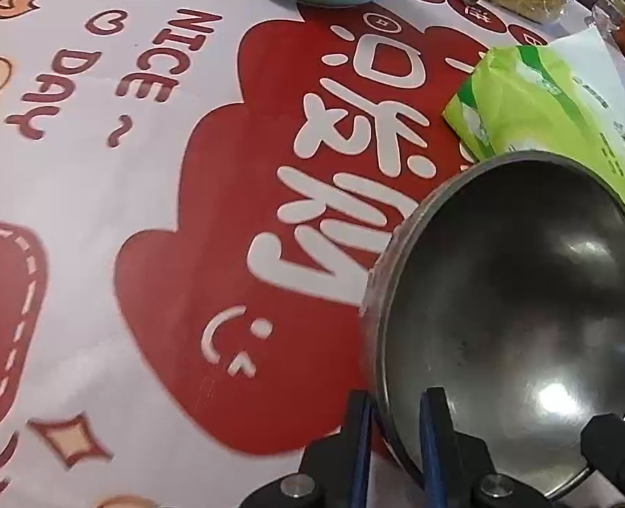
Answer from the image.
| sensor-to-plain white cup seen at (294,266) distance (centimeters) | can't see any plain white cup |
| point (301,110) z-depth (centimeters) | 22.3 |
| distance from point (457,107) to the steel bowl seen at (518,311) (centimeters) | 14.2 |
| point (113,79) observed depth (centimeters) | 20.5 |
